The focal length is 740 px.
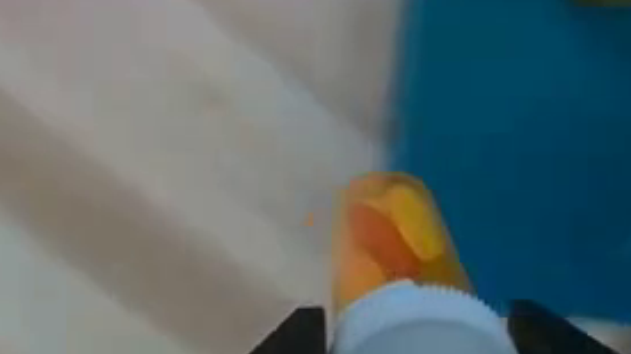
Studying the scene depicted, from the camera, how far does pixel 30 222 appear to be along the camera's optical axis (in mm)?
279

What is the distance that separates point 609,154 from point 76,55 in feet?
0.680

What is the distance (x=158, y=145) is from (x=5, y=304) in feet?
0.282

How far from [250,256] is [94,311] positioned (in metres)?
0.064

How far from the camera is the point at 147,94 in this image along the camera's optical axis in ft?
0.912

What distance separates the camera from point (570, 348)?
0.084 metres

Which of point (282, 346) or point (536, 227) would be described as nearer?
point (282, 346)

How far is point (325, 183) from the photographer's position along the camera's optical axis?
292 mm

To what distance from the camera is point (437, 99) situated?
28.5 centimetres

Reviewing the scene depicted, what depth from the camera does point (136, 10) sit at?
10.74 inches

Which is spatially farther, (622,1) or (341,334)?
(622,1)

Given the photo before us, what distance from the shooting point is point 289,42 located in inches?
11.09

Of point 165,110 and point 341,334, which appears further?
point 165,110

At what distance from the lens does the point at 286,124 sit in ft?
0.940

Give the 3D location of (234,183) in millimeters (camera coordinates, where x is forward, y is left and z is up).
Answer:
(288, 31, -3)

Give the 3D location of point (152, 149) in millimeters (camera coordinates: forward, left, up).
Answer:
(281, 62, 10)

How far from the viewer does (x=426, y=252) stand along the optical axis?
0.120 m

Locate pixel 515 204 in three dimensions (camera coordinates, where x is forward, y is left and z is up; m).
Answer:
(0.290, -0.078, -0.011)

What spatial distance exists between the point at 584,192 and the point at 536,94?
4.3 centimetres

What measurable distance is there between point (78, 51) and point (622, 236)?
222 millimetres

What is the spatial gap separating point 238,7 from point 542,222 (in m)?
0.144
